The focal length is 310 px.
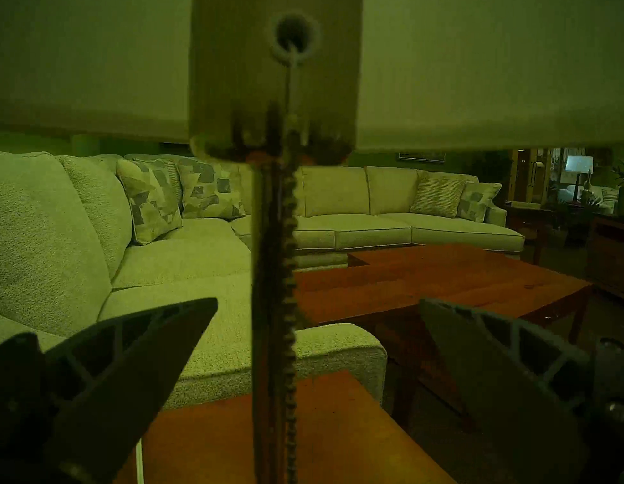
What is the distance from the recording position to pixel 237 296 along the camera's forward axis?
95.4 cm

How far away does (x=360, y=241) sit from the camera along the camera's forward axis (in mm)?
2271

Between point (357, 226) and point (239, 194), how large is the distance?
35.85 inches

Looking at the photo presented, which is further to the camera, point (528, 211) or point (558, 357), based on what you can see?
point (528, 211)

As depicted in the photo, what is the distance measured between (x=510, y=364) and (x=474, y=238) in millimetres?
2568

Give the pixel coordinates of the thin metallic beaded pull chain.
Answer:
[290, 298]

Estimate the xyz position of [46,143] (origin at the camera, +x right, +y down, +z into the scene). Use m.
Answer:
(-1.235, -0.441, 1.247)

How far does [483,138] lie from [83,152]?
229.1 cm

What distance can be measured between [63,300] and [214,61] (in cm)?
67.6

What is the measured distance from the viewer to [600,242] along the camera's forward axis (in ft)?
7.702

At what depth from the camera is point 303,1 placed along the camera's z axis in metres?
0.059

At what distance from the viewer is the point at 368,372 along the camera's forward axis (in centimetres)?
55.4

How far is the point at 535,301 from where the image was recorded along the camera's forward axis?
1.177 metres

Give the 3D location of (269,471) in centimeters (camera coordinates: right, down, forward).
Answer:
(-1.6, 8.6, 11.1)

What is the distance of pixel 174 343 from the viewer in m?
0.087

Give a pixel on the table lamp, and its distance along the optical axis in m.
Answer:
(264,276), 0.088 m

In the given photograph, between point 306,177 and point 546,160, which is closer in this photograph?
point 306,177

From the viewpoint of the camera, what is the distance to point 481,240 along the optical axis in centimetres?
232.1
